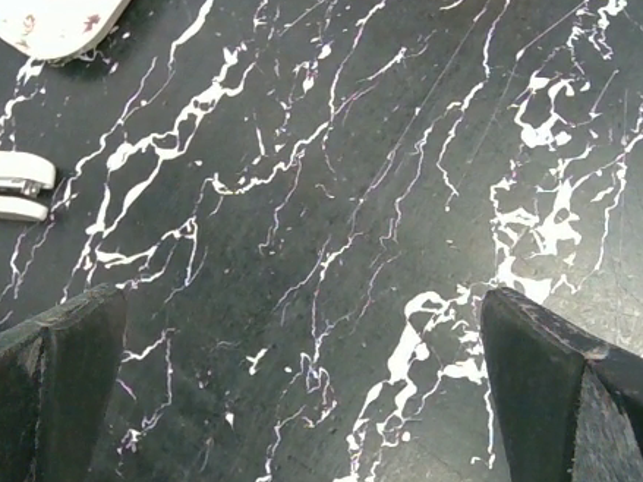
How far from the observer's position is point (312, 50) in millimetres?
381

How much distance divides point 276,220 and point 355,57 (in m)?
0.11

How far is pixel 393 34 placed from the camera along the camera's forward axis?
0.37m

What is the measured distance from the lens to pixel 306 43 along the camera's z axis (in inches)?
15.05

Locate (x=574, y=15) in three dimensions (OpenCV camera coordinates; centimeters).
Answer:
(13.7, -12.2, 33.7)

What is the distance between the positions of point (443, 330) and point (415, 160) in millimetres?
94

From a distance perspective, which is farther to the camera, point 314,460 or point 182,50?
point 182,50

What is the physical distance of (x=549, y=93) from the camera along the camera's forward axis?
33.4 cm

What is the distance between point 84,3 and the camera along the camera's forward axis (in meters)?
0.43

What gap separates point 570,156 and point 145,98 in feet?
0.86

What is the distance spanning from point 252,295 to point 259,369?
1.65 inches

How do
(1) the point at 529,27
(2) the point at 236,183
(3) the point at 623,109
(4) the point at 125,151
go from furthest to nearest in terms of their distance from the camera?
(4) the point at 125,151 > (2) the point at 236,183 > (1) the point at 529,27 > (3) the point at 623,109

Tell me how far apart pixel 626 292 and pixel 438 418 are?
111mm

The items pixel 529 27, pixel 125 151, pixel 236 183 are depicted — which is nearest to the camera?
pixel 529 27

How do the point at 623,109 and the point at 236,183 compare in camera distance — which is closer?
the point at 623,109

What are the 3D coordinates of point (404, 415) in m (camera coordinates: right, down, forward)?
(0.043, 0.089, 0.327)

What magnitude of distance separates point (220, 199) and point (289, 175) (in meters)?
0.04

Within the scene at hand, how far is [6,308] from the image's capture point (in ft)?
1.35

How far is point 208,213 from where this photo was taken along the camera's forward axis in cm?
38.2

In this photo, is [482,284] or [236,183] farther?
[236,183]

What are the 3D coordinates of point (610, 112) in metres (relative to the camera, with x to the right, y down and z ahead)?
(0.149, -0.067, 0.323)

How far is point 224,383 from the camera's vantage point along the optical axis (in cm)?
35.9

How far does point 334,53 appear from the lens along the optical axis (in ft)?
1.23
